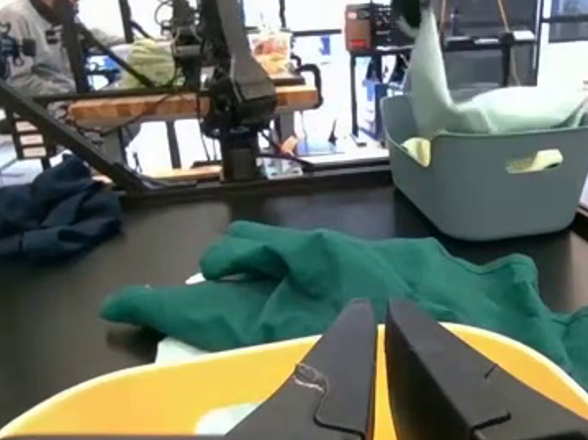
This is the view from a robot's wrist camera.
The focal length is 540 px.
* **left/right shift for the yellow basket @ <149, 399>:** 8.7 cm left
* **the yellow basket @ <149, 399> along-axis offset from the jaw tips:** 8.1 cm
